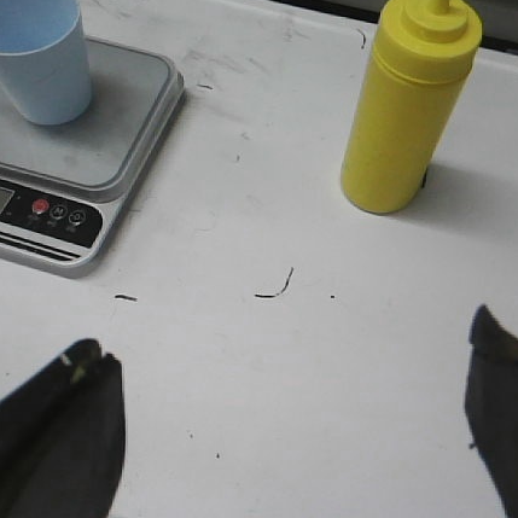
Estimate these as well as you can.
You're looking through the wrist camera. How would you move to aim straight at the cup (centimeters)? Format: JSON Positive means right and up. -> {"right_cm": -18.7, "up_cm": 4.4}
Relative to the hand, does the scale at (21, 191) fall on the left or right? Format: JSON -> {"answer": "left"}
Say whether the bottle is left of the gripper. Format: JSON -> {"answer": false}
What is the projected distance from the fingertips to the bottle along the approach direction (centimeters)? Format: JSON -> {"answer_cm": 24.7}
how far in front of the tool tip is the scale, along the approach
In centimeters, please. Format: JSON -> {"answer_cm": 31.7}
